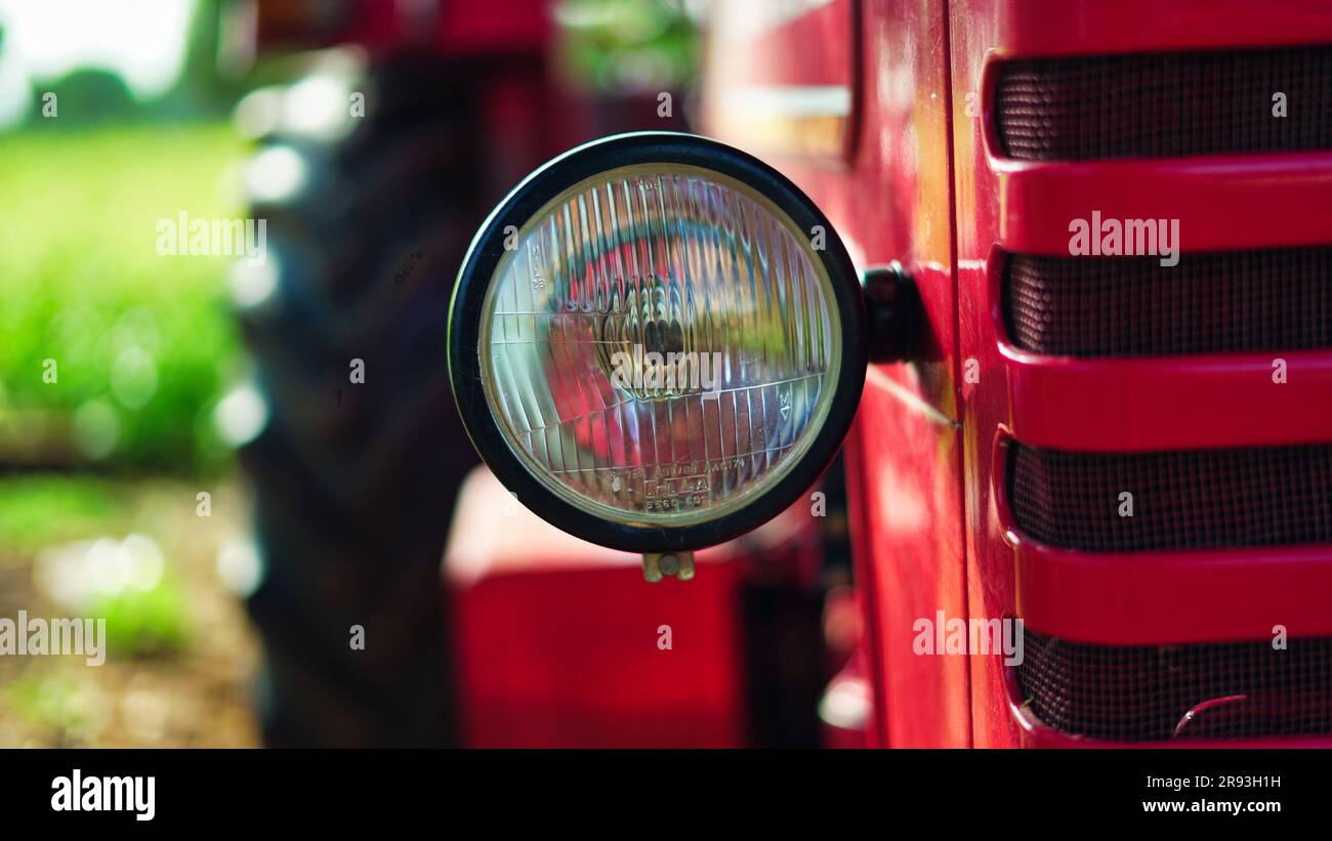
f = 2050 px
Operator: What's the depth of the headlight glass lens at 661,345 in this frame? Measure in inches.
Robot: Approximately 32.3 in.
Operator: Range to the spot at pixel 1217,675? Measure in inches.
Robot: Approximately 31.9 in.
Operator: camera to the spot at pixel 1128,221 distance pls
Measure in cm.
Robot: Approximately 77.8 cm.
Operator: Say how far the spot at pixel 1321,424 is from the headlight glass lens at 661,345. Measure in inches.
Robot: Approximately 10.2 in.
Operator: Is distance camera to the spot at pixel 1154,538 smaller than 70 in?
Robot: Yes.
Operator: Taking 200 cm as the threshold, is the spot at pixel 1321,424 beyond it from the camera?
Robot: No.
